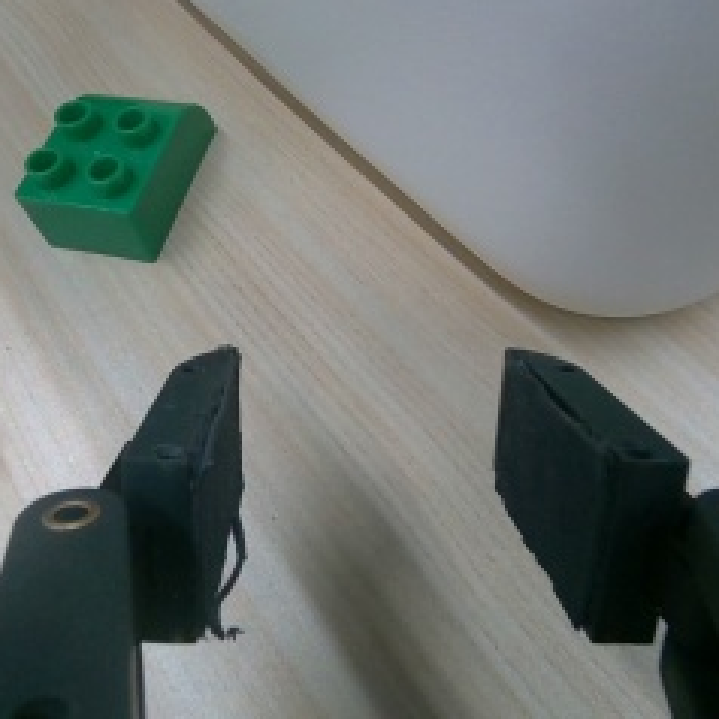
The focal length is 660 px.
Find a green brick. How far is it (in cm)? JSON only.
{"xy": [113, 167], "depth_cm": 15.5}
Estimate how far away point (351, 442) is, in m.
0.137
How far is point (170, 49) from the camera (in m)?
0.205
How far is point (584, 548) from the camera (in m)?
0.074
